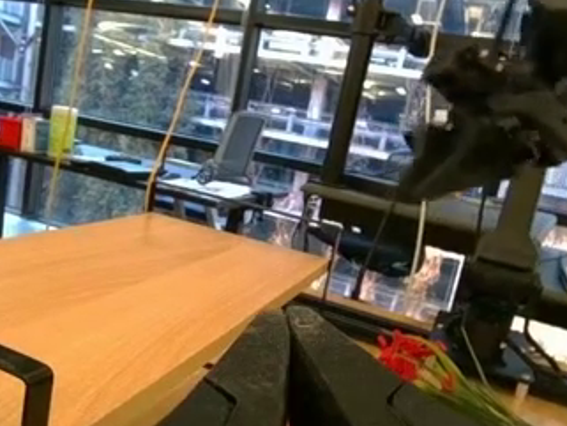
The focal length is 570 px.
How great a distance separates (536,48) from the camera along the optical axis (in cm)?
52.4

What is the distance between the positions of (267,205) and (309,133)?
1182mm

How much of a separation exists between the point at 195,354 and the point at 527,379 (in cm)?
57.4

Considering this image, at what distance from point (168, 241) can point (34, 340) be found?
0.239m

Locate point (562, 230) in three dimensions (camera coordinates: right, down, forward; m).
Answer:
(1.493, 0.098, 3.257)

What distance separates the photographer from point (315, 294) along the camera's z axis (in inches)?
34.20

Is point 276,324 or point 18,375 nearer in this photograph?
point 276,324

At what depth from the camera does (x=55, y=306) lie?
0.971ft

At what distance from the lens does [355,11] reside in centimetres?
115.8

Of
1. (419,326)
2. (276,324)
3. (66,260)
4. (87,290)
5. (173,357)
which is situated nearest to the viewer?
(276,324)

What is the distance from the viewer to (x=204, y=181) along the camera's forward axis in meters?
2.280

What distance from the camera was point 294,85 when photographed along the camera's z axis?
3.319m

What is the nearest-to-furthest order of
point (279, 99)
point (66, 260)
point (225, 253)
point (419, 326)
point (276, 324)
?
1. point (276, 324)
2. point (66, 260)
3. point (225, 253)
4. point (419, 326)
5. point (279, 99)

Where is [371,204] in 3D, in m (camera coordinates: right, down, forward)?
(0.167, -0.016, 1.139)

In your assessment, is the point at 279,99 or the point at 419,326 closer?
the point at 419,326

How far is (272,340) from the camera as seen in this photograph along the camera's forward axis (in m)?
0.086

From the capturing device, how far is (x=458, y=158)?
0.530 meters

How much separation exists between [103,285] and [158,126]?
317.7 cm

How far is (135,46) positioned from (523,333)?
3064 mm

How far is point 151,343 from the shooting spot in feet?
0.913

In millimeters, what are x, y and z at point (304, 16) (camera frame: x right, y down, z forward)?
(107, -1100, 3268)

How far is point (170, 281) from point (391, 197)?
0.816 m

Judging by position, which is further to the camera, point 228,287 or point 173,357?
point 228,287
